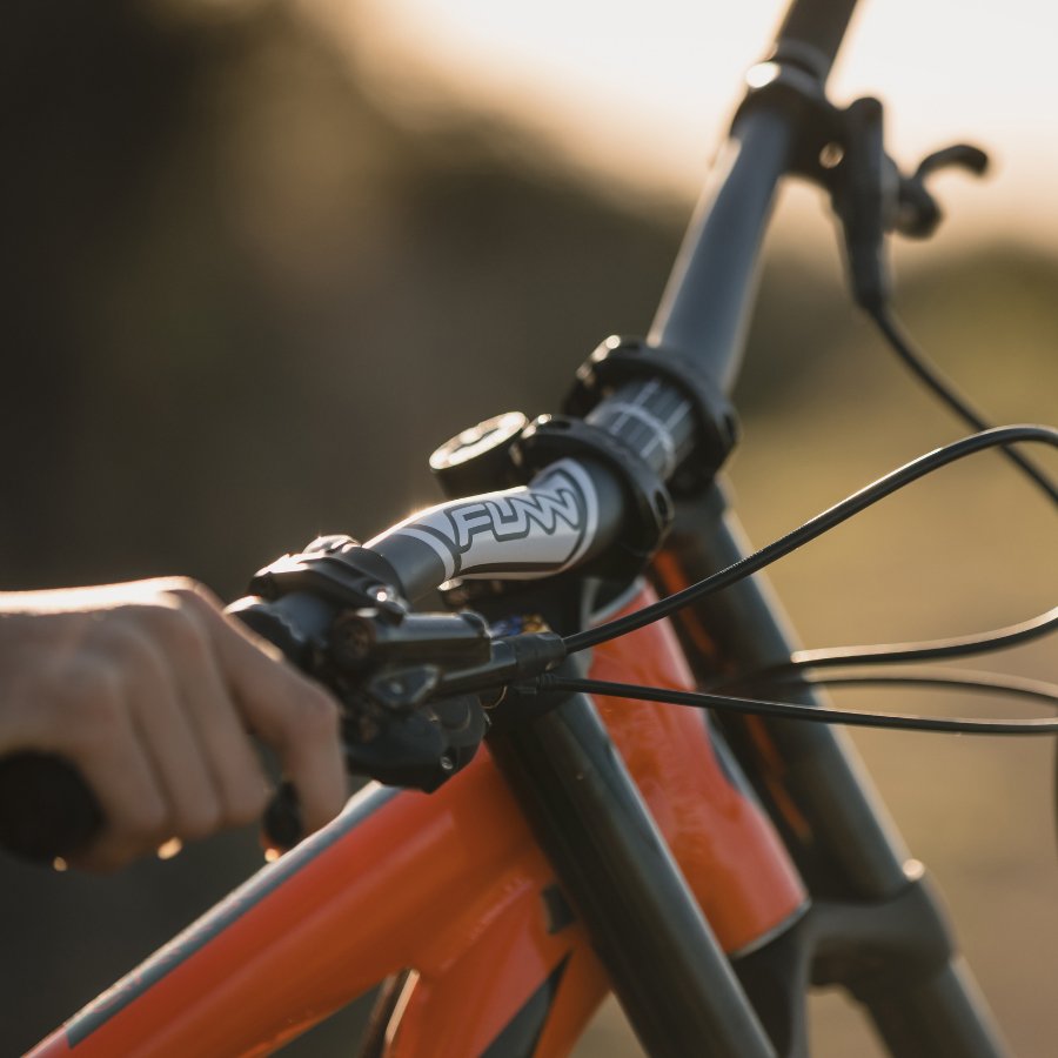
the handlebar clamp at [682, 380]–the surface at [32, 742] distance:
31.9 cm
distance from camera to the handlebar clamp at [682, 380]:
68.8 cm
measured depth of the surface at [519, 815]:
64.9 cm
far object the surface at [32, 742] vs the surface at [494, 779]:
The surface at [494, 779]
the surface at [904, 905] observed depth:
72.4 cm
